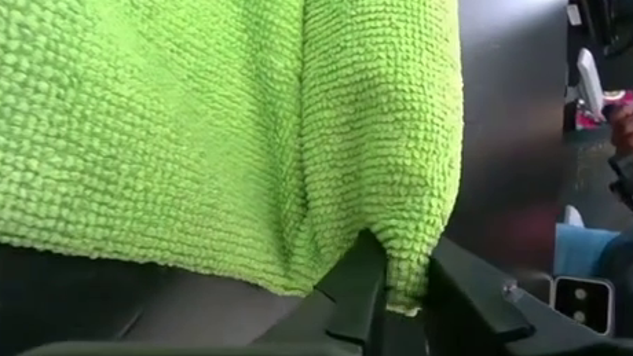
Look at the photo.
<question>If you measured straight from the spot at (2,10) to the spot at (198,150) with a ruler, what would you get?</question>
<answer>Approximately 4.2 cm.</answer>
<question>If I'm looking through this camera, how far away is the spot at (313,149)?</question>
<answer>Approximately 10.9 cm.</answer>
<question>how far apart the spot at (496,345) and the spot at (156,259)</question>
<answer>Approximately 7.1 cm.</answer>
